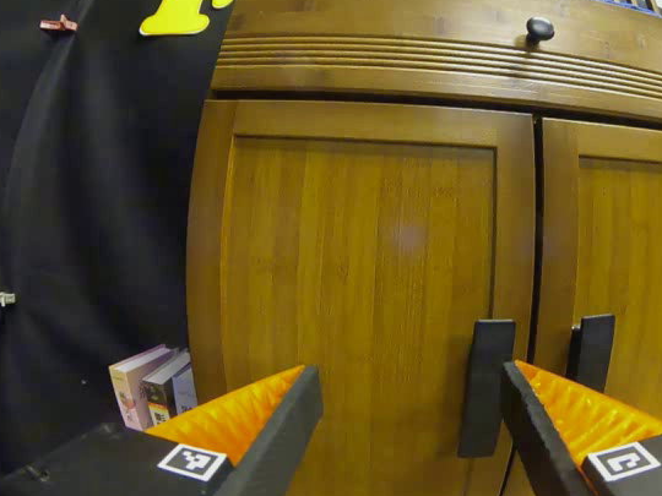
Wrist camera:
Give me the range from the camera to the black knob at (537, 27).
25 cm
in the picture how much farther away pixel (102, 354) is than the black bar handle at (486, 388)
49 cm
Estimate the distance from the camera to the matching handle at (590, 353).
25 cm
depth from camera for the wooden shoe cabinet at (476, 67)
28 cm
